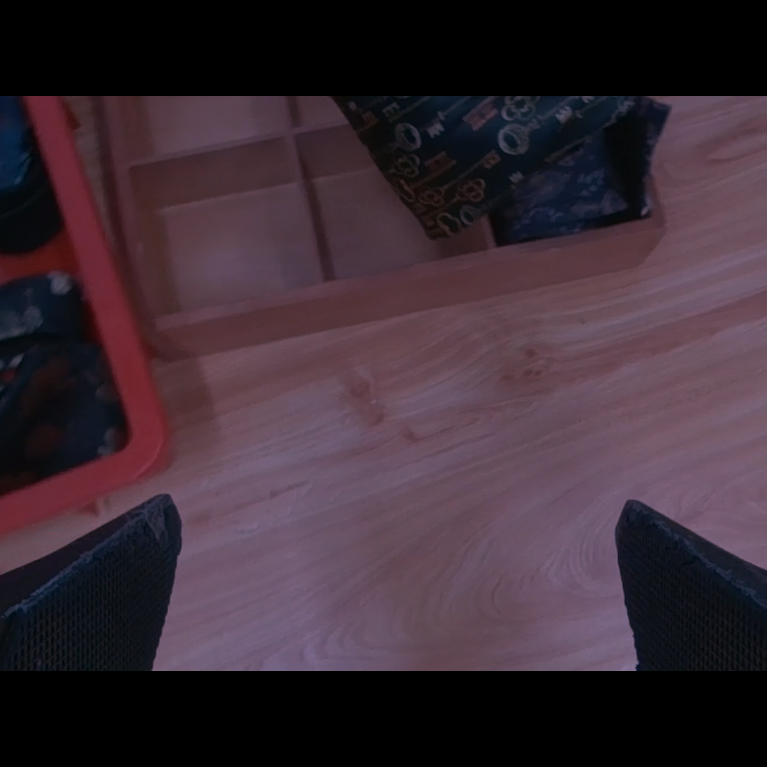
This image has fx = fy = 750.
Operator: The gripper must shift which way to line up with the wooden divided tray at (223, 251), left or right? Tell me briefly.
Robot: Looks like left.
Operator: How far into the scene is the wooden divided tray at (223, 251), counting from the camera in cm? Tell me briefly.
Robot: Somewhere near 41.7 centimetres.
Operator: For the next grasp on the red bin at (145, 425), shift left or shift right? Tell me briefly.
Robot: Confirmed: left.
